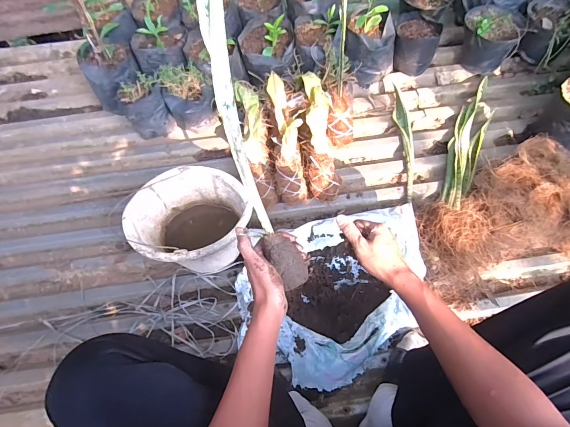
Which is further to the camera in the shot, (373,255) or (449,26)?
(449,26)

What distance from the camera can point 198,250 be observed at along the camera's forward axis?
0.67 meters

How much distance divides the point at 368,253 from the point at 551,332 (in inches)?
9.69

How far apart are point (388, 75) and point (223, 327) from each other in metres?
0.89

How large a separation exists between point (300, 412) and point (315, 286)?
0.27m

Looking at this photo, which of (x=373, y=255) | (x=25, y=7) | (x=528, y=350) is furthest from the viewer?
(x=25, y=7)

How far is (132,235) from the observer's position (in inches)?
28.35

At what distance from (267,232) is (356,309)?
13.27 inches

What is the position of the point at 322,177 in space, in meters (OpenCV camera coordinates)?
(0.097, -0.085, 0.836)

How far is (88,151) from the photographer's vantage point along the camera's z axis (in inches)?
42.06

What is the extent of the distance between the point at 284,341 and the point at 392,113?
71.1 cm

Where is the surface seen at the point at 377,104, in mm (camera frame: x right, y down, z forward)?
(284, -323, 1012)

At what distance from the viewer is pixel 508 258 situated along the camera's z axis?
28.15 inches

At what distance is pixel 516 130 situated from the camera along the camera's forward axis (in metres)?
0.91

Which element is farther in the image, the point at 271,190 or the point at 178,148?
the point at 178,148

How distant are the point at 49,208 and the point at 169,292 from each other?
1.447 feet

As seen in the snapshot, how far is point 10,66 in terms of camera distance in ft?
4.02

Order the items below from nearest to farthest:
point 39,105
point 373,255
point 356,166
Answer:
1. point 373,255
2. point 356,166
3. point 39,105

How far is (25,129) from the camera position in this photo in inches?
44.11

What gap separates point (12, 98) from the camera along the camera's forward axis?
3.815ft

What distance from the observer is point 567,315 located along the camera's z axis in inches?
13.82

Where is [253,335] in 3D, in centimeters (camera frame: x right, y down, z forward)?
(-3.9, 16.1, 43.5)
